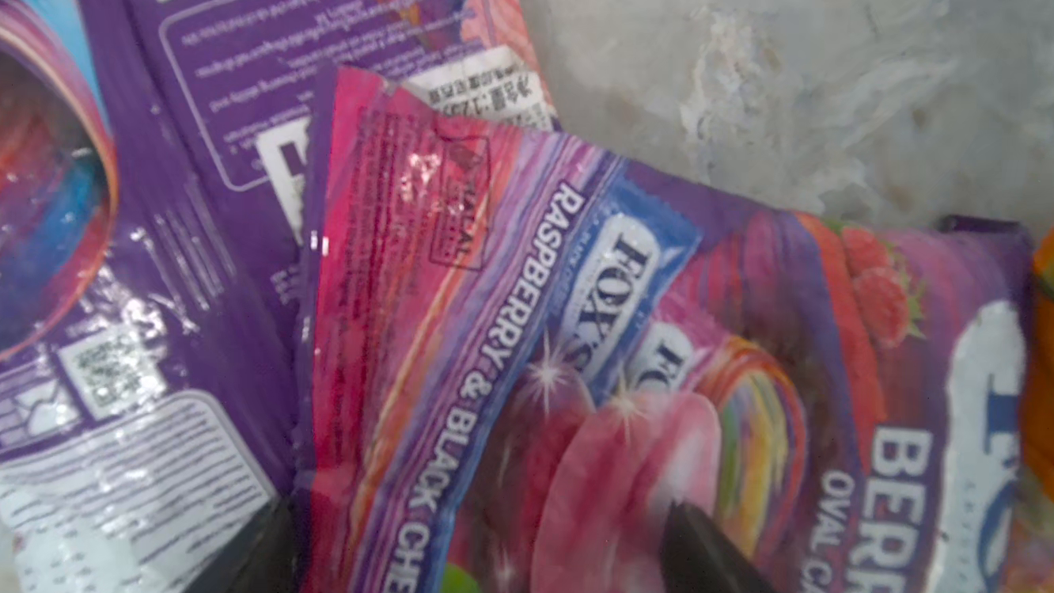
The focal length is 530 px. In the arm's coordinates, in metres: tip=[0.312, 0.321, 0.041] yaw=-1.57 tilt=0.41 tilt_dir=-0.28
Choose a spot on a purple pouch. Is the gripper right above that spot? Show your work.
Purple pouch: at (31, 165)
Spot straight below the gripper: (490, 533)
Gap right in the picture ≈ -0.070 m
Gap up in the picture ≈ 0.060 m
Picture right, in the arm's axes = (cos(yaw), sin(yaw)) = (cos(-1.57), sin(-1.57)) = (0.001, -1.000)
Picture up, in the arm's axes = (-sin(yaw), cos(yaw)) = (1.000, 0.001)
Move = gap right × picture right + gap up × picture up = -0.070 × (0.001, -1.000) + 0.060 × (1.000, 0.001) = (0.060, 0.070) m
Goal = tip + move = (0.312, 0.321) + (0.060, 0.070) = (0.372, 0.391) m
Length of the move = √(0.060² + 0.070²) = 0.092 m
Lined up (within 0.02 m)? 0.092 ≥ 0.02, so no
